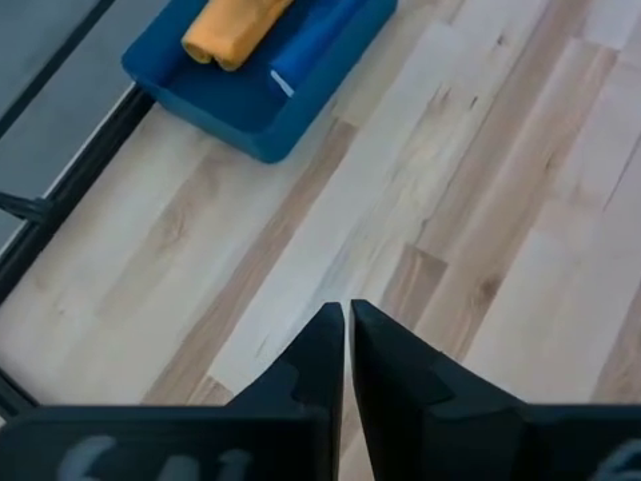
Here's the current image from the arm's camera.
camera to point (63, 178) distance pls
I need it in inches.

17.6 in

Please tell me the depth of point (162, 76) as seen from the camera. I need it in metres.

0.469 m

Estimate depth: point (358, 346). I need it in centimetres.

9.2 cm

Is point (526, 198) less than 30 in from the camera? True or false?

True

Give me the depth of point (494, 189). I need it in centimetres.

39.3 cm

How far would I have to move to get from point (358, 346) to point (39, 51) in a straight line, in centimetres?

215.9 cm

